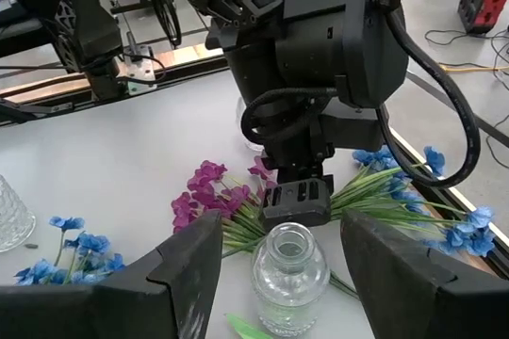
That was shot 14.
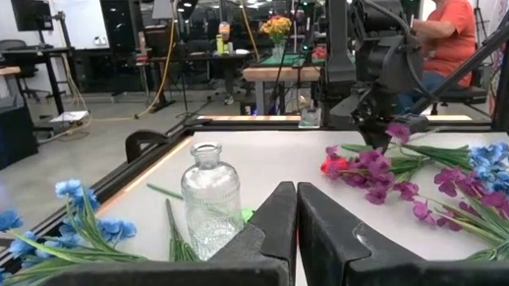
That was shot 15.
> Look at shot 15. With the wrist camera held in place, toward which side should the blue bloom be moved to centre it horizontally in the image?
right
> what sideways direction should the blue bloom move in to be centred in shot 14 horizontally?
right
